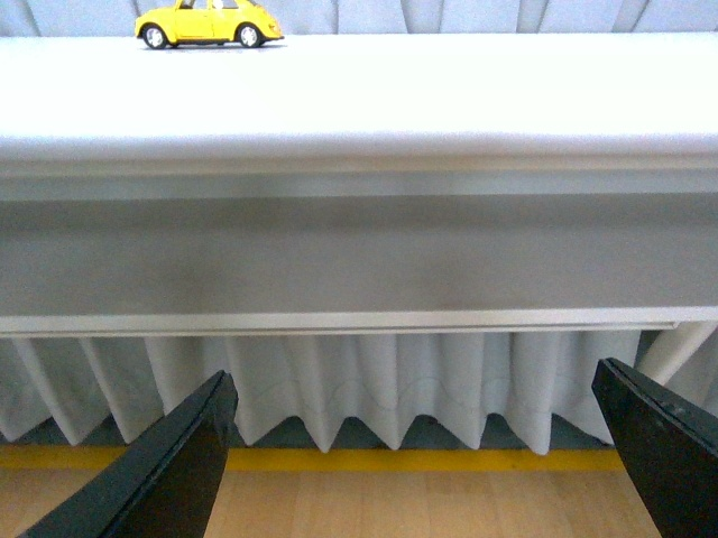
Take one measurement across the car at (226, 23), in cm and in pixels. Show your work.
True size ≈ 14.1 cm
Opposite edges: (136, 25), (277, 23)
Apparent size = sqrt((277 - 136)^2 + (25 - 23)^2) = 141 px
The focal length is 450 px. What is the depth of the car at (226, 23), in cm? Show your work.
Depth = focal length * true size / apparent size = 450 * 14.1 / 141 = 45.0 cm
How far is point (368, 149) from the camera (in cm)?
24.1
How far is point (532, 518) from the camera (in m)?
0.785
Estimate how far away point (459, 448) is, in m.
0.849
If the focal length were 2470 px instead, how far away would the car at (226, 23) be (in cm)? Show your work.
Depth = focal length * true size / apparent size = 2470 * 14.1 / 141 = 247.0 cm
